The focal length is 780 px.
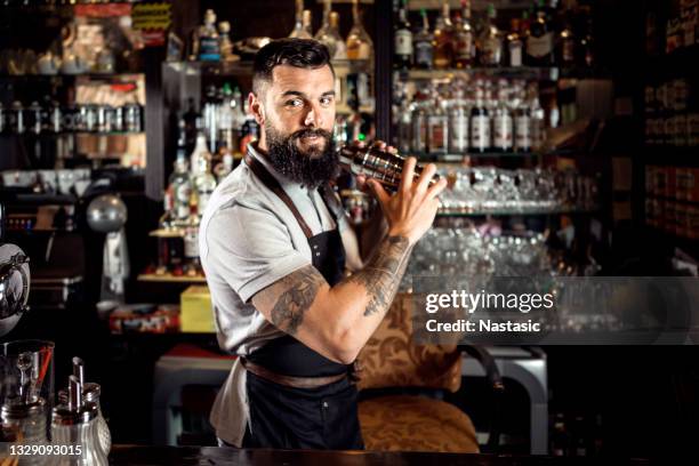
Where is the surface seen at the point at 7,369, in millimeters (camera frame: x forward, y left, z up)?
(1139, 501, -200)

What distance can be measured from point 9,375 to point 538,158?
2.90m

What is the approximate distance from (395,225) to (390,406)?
1131mm

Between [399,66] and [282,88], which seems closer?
[282,88]

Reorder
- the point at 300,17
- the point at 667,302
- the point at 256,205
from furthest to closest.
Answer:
the point at 300,17 → the point at 667,302 → the point at 256,205

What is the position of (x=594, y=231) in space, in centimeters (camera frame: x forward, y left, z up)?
(361, -114, 1)

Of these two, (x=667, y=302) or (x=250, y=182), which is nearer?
(x=250, y=182)

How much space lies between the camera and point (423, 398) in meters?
2.66

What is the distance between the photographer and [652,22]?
3238 millimetres

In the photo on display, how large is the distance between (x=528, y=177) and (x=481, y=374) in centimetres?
96

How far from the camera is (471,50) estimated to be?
349cm

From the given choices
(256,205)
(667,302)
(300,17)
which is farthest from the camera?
(300,17)

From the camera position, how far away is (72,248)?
3.65 meters

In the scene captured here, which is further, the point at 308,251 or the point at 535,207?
the point at 535,207

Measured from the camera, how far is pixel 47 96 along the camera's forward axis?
3855mm

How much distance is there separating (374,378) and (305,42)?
1.21m

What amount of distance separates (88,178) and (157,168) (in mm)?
487

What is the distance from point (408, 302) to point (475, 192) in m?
1.01

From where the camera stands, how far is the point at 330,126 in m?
1.77

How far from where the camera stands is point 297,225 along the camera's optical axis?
1767 millimetres

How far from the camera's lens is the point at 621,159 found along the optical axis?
3498 mm

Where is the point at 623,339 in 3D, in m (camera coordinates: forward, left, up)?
(3.23, -1.14, -0.44)

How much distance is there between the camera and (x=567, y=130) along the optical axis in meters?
3.63
